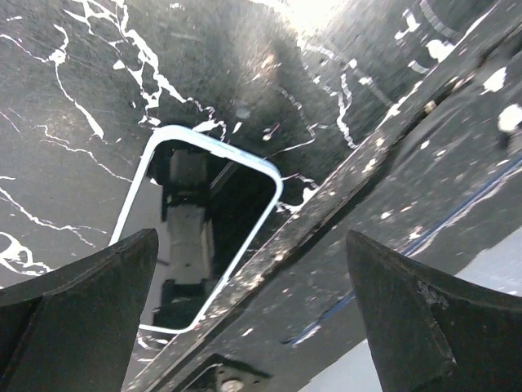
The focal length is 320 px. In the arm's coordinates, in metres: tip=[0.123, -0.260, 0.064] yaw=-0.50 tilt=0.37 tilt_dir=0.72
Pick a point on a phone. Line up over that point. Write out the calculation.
Phone: pixel (207, 193)
Where the gripper would land: (242, 192)
Offset right in the picture ~ -0.020 m
Offset up in the picture ~ -0.001 m
Picture right, in the arm's axes = (cos(yaw), sin(yaw)) = (cos(-0.50), sin(-0.50)) = (0.878, -0.479)
Picture up, in the arm's axes = (-sin(yaw), cos(yaw)) = (0.479, 0.878)
Move = offset right * picture right + offset up * picture up = -0.020 * (0.878, -0.479) + (-0.001) * (0.479, 0.878) = (-0.018, 0.009) m
Goal = tip + move = (0.123, -0.260) + (-0.018, 0.009) = (0.105, -0.251) m
Length of the move = sqrt((-0.018)**2 + 0.009**2) = 0.02012 m
Lined up before the move (within 0.02 m)? 0.02012 >= 0.02, so no
